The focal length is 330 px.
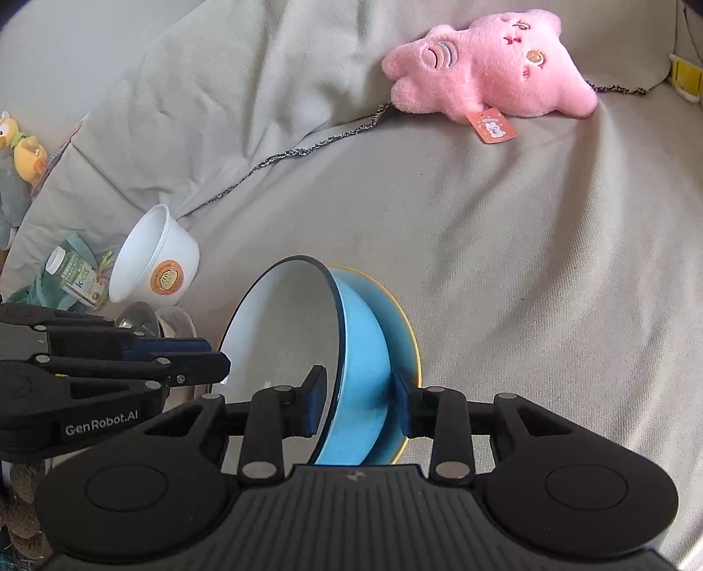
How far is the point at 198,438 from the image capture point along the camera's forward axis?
0.204 feet

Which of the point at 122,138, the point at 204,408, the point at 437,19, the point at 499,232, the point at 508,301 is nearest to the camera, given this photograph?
the point at 204,408

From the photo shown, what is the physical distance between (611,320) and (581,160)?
156 mm

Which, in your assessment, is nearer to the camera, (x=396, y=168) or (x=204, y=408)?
(x=204, y=408)

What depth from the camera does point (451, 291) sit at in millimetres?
239

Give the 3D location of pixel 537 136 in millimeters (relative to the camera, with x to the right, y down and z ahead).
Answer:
(182, -162, 270)

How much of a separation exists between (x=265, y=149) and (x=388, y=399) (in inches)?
17.19

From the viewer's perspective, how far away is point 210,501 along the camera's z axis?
0.04 metres

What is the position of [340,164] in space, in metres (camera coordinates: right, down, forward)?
(-0.021, -0.157, 0.371)

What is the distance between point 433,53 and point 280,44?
19.1cm

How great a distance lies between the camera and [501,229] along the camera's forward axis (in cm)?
24.3

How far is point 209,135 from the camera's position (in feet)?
1.41

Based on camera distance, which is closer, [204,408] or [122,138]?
[204,408]

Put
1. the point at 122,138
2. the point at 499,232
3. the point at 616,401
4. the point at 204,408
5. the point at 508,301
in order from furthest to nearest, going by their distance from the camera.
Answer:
the point at 122,138 > the point at 499,232 > the point at 508,301 > the point at 616,401 > the point at 204,408

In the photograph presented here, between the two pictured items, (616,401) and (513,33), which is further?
(513,33)

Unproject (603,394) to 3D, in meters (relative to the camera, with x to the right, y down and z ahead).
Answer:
(0.155, 0.062, 0.159)

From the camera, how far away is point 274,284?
0.18 metres

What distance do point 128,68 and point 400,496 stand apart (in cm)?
59.4

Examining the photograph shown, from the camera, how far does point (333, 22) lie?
30.2cm

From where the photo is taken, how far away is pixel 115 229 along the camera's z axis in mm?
595

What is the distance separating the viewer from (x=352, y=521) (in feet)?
0.14

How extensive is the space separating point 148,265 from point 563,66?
509mm

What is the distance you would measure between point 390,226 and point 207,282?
233 mm
